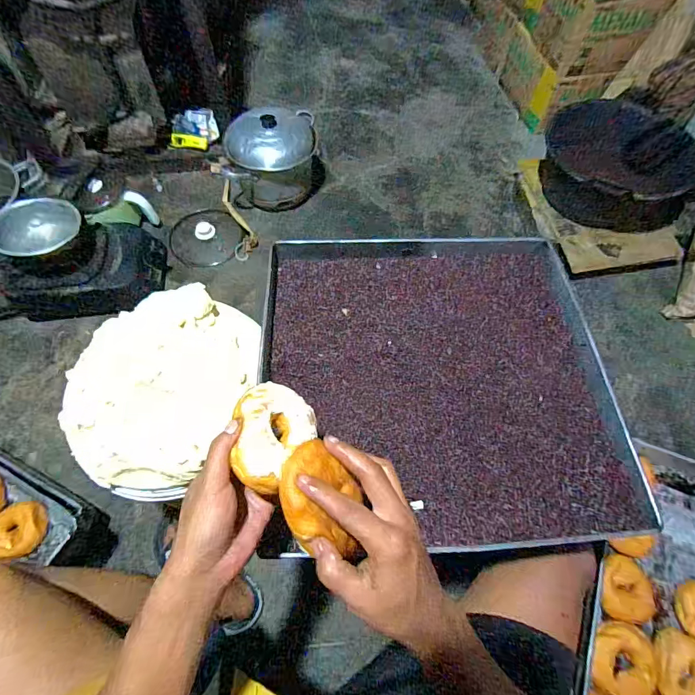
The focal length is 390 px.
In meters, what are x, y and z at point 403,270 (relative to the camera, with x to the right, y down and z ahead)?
(0.092, -0.127, 0.652)

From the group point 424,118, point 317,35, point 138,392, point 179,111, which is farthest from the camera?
point 317,35

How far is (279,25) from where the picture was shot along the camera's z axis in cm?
178.3

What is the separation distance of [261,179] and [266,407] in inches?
39.62

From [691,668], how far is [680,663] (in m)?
0.017

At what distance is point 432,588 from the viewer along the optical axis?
0.307m

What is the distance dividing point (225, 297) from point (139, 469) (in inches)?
26.59

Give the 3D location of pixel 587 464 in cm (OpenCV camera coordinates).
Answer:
(30.9, 15.0, 50.7)

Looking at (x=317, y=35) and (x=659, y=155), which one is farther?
(x=317, y=35)

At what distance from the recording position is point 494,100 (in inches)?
60.57

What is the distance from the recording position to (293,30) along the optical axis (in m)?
1.773

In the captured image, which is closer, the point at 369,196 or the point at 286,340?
the point at 286,340

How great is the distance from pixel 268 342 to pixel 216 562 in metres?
0.328

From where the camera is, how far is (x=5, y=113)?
1.138m

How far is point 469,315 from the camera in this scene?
2.021 ft

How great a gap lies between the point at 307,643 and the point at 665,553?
67.5cm

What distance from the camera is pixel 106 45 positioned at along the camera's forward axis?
1101 millimetres

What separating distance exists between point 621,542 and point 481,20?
1.949m

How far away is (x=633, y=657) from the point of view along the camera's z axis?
2.050ft

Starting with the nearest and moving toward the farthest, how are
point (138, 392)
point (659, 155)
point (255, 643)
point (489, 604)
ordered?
1. point (138, 392)
2. point (489, 604)
3. point (255, 643)
4. point (659, 155)

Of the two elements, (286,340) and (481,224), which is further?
(481,224)

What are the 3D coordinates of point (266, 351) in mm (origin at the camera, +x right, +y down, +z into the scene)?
(-118, 6, 577)

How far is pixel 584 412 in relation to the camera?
1.773 ft
